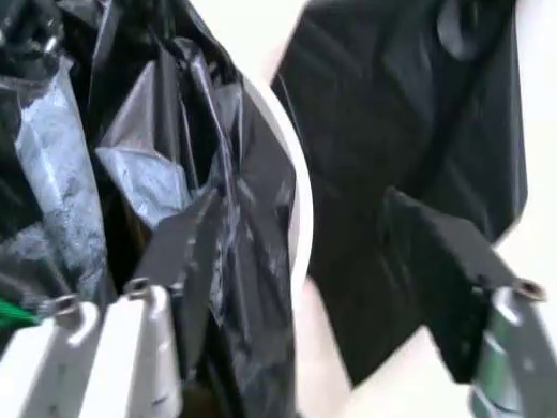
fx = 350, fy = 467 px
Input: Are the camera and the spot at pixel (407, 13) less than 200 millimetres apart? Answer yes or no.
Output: no
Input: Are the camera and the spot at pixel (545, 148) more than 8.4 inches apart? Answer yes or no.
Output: yes
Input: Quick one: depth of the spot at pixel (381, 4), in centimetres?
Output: 38.2
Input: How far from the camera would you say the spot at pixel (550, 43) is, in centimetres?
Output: 34.9
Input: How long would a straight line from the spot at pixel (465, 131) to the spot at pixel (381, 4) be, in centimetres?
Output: 13.6
